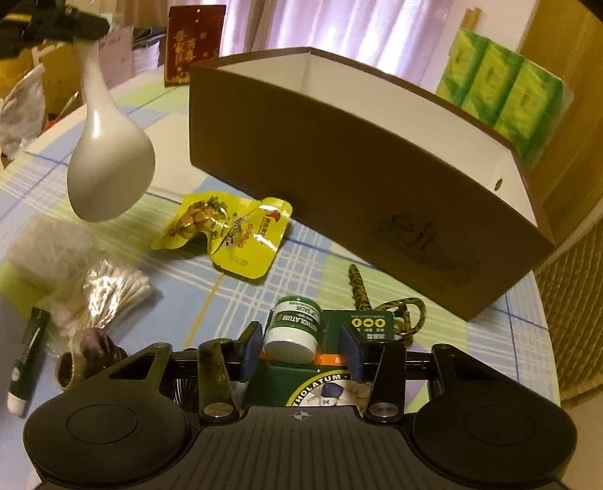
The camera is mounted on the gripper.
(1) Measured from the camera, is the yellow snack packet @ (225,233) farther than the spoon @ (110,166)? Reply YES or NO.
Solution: YES
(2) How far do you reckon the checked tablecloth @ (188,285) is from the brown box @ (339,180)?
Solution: Roughly 14.5 cm
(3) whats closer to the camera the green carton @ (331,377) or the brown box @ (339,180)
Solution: The green carton
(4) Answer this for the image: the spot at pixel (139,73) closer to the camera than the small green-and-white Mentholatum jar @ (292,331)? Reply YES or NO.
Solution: NO
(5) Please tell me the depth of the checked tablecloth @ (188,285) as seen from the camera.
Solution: Roughly 20.4 cm
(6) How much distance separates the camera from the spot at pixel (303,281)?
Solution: Roughly 23.0 cm
